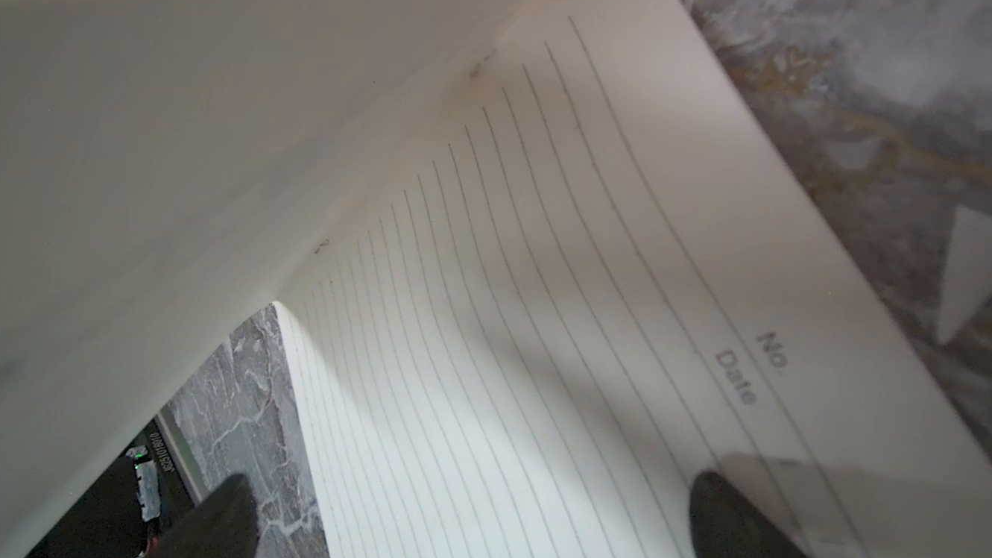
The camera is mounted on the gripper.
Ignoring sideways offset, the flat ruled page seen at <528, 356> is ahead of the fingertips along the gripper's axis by 38 mm.
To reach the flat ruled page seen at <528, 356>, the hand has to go right.
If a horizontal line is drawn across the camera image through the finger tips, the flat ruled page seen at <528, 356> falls above it.
